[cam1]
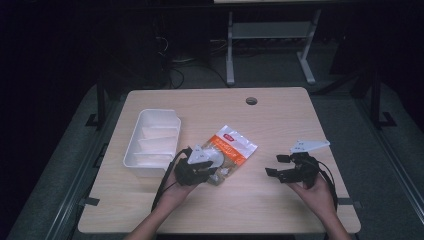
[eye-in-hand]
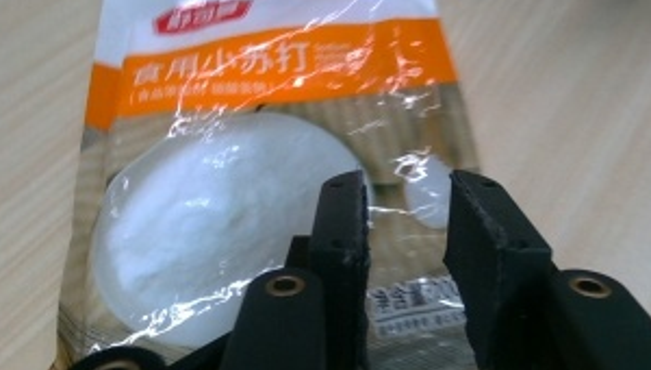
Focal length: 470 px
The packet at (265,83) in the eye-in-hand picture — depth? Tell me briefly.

Roughly 18.8 cm.

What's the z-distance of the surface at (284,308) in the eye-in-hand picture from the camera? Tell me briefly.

Estimated at 6.5 cm.

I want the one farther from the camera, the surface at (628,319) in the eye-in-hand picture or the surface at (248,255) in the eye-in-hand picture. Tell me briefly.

The surface at (248,255) in the eye-in-hand picture.

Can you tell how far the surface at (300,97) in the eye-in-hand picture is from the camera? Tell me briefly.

Maybe 18.4 cm.

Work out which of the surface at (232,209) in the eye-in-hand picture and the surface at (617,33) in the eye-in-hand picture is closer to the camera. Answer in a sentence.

It's the surface at (232,209) in the eye-in-hand picture.

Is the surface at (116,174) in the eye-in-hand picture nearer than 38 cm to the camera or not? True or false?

True.

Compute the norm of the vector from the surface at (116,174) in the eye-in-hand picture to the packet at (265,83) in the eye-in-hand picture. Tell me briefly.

About 6.4 cm apart.

